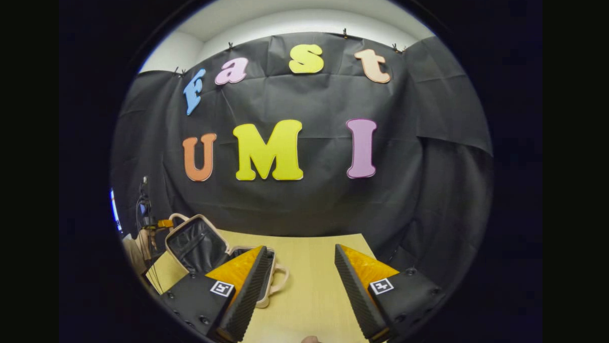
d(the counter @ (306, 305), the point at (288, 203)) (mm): 553
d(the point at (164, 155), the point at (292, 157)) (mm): 892
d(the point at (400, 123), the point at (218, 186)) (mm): 1065
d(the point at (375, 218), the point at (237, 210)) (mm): 779
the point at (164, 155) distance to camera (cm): 81.6
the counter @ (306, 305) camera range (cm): 38.4
